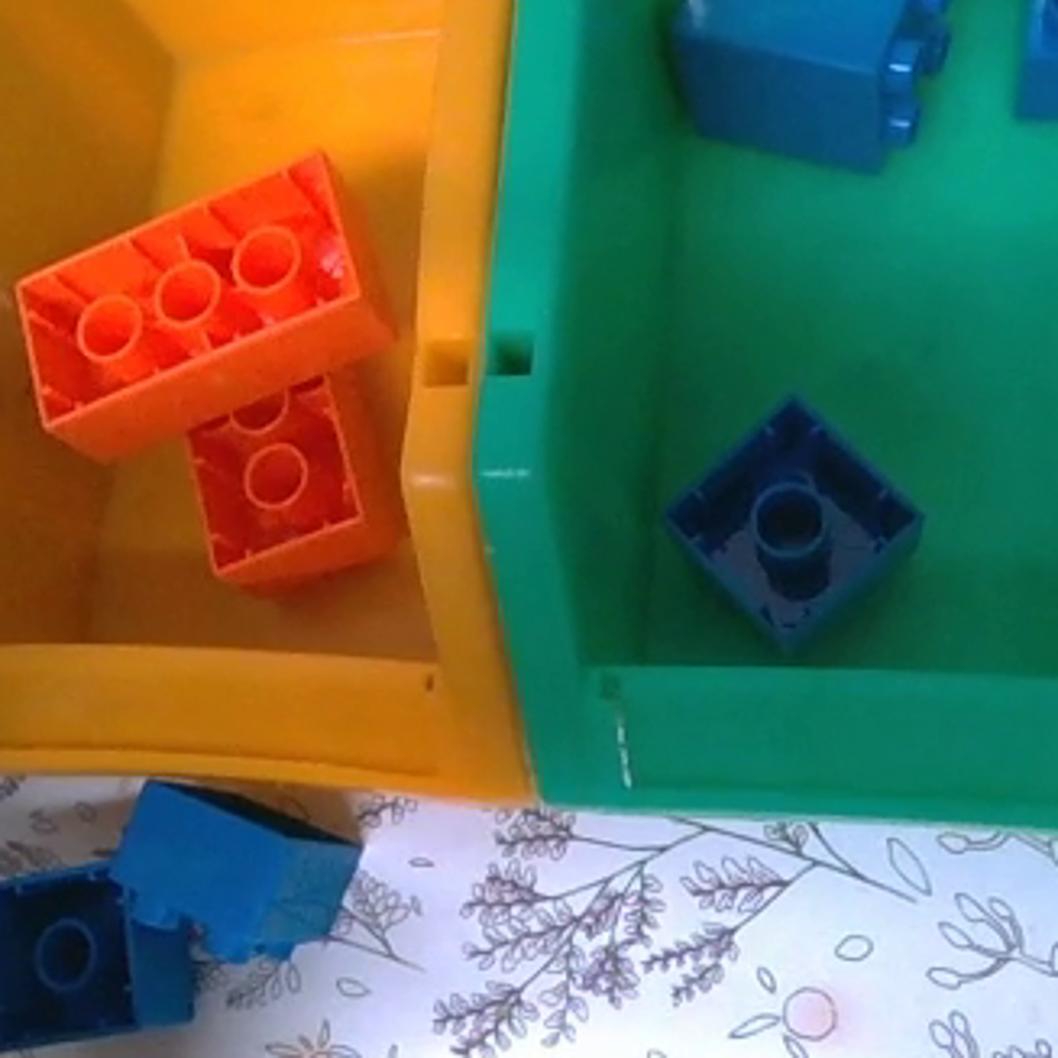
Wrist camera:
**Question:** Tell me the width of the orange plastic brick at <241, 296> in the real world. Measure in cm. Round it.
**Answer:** ~4 centimetres

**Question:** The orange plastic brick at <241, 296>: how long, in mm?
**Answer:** ~64 millimetres

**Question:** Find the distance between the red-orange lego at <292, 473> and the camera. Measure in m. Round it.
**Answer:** ~0.24 metres

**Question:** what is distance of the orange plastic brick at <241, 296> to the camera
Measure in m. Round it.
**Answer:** ~0.23 metres

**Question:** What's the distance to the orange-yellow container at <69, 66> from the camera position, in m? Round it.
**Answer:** ~0.25 metres

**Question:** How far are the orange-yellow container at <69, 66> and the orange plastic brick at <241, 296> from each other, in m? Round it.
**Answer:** ~0.08 metres

